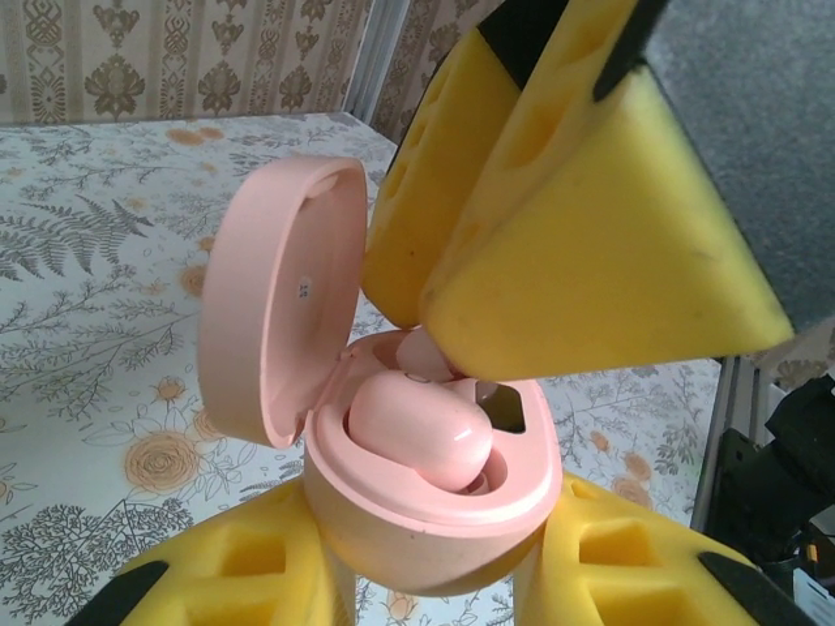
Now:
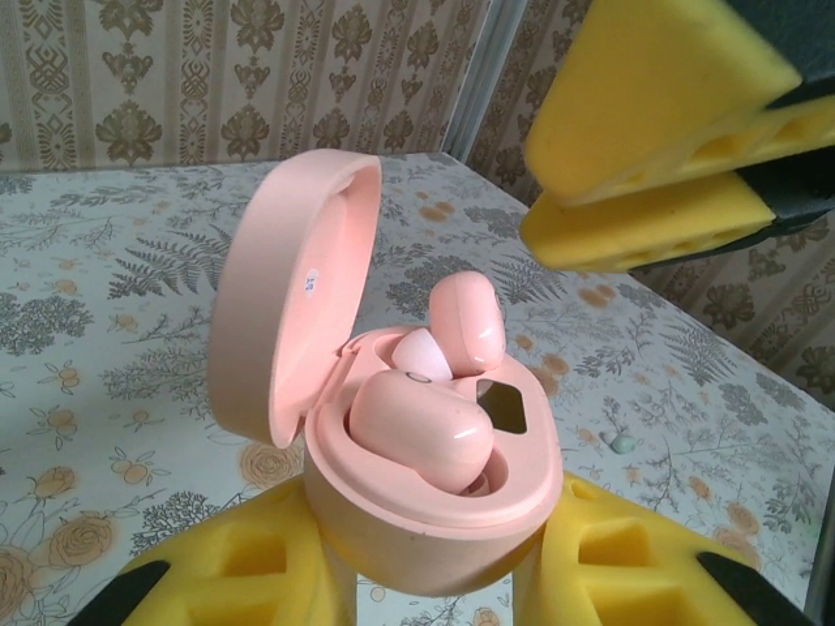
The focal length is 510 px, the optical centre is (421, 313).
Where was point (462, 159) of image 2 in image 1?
[365, 120]
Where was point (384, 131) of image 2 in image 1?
[279, 88]
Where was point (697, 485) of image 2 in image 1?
[598, 439]
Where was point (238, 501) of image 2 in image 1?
[123, 508]
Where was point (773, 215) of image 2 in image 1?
moved
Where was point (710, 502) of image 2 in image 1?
[609, 454]
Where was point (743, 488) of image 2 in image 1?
[637, 437]
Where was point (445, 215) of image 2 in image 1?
hidden
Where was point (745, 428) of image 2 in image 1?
[639, 380]
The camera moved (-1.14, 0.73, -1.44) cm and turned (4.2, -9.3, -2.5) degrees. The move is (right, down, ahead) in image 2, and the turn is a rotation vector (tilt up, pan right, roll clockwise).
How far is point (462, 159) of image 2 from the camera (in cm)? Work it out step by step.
Same point in image 1: (365, 120)
Lens distortion: small
Without the rotation = (365, 120) rotated by (-4.2, 9.3, 2.5) degrees = (456, 162)
Shift in x = 456 − 462 = -6 px, too small to triangulate
Depth ≈ 96.2 cm
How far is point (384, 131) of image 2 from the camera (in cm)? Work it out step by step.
Same point in image 1: (279, 88)
Lens distortion: small
Without the rotation = (279, 88) rotated by (-4.2, 9.3, 2.5) degrees = (376, 133)
Shift in x = 376 − 384 = -8 px, too small to triangulate
Depth ≈ 83.4 cm
